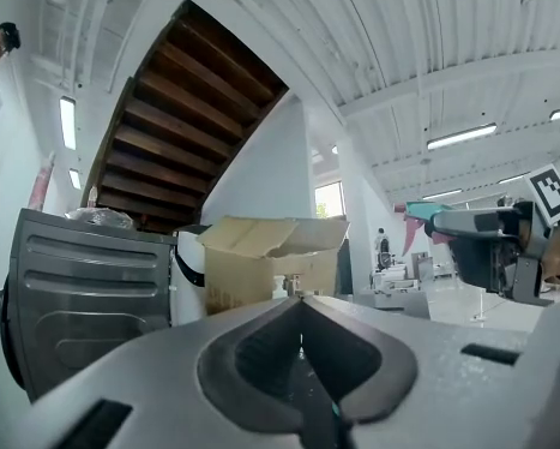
(1) Pixel column 438, row 129 — depth?
Solution: 6.6 feet
(2) Pixel column 306, row 106 — depth?
Solution: 5.4 feet
(3) Pixel column 226, row 226 — depth?
Solution: 3.3 feet
(4) Pixel column 377, row 169 — depth?
Solution: 10.9 feet
(5) Pixel column 294, row 169 — depth?
Solution: 5.0 feet
(6) Pixel column 217, row 49 — depth?
Solution: 3.5 feet
(7) Camera distance of pixel column 281, row 130?
Solution: 5.6 feet
(8) Next, the distance between pixel column 438, row 129 and pixel column 281, row 130.
Solution: 8.4 feet
